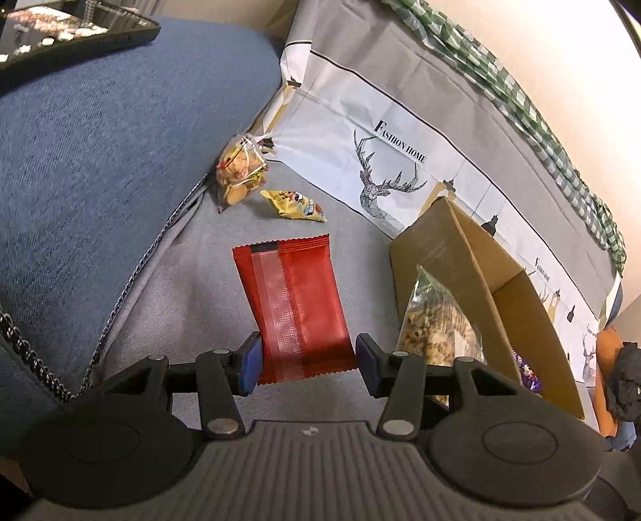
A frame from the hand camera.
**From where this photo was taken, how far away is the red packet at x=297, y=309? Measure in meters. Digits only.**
0.152

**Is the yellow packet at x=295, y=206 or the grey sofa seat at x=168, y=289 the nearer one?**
grey sofa seat

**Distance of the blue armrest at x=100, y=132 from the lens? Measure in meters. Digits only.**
0.092

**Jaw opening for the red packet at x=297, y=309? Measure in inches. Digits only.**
1.8

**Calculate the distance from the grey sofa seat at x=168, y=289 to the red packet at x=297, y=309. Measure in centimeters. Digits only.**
12.5

